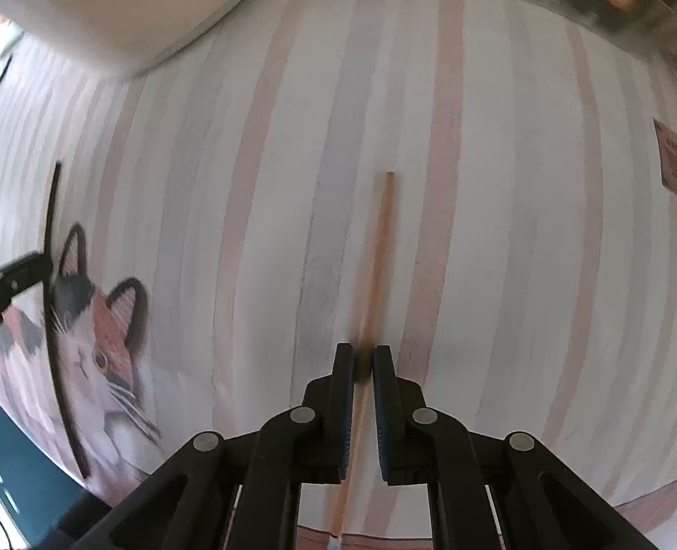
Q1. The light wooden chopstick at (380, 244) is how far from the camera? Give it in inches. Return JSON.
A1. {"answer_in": 4.8}

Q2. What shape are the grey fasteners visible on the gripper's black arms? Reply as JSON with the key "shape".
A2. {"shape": "round"}

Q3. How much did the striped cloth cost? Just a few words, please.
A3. Can't tell from the photo.

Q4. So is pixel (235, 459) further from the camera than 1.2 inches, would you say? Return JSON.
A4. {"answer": true}

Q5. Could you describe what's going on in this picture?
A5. A black two-fingered gripper is positioned over a light wooden stick on a pale cloth with pink and grey stripes. At the left, a dark stick lies near a printed cat, with part of another black device beside it. A white object is partly visible in the top left corner.

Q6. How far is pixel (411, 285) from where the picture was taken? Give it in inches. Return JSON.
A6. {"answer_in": 4.7}

